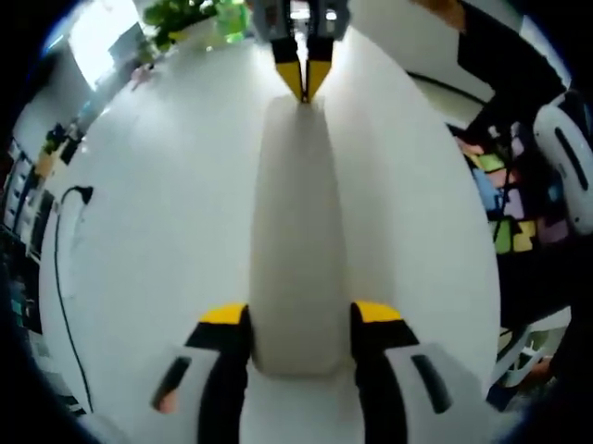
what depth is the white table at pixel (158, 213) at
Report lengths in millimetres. 157
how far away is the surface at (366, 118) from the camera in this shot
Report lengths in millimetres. 191
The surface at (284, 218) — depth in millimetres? 113
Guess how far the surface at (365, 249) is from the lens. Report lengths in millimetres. 135
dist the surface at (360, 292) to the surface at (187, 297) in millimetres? 132
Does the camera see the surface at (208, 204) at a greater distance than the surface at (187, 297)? yes
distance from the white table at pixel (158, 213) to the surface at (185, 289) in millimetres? 86
